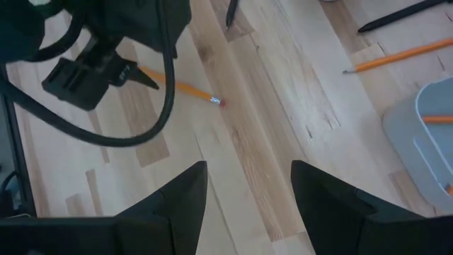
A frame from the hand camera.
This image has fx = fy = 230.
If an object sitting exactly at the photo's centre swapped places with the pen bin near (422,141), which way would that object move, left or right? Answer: Right
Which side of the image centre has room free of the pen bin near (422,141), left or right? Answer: Left
